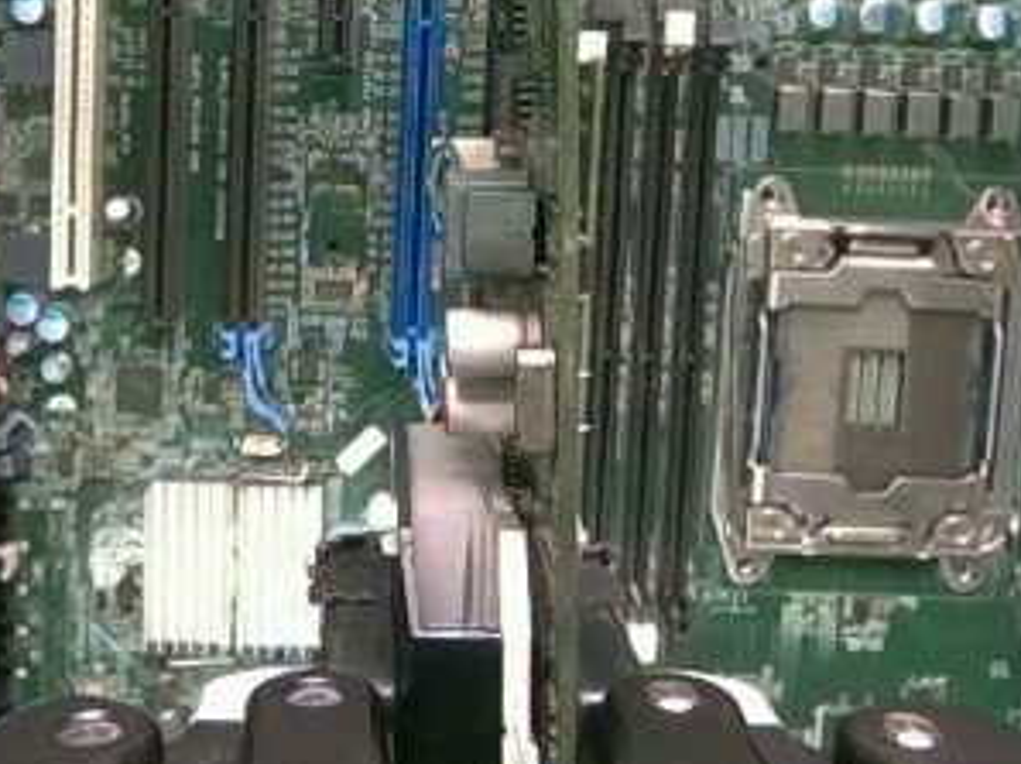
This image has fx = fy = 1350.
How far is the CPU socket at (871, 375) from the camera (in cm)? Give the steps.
Real size ≈ 8.3 cm
Opposite edges: (861, 557), (881, 225)
Size in pixels = √((881 − 861)² + (557 − 225)²) = 333 px
Depth = focal length × real size / size in pixels = 1350 × 8.3 / 333 = 33.6 cm
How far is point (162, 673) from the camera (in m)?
0.34
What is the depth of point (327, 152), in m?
0.33
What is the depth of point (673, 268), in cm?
33.1
